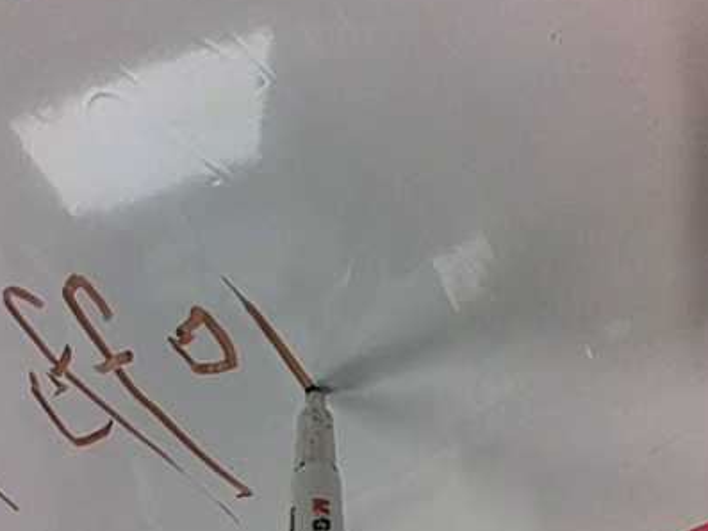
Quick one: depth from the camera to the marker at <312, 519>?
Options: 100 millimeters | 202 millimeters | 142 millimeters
100 millimeters
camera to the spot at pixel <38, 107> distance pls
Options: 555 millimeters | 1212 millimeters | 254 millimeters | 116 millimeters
116 millimeters
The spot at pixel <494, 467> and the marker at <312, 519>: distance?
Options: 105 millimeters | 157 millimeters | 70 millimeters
70 millimeters
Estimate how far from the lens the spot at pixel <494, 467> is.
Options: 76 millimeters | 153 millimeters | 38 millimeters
153 millimeters
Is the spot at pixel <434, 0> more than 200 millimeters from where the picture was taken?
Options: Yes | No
No
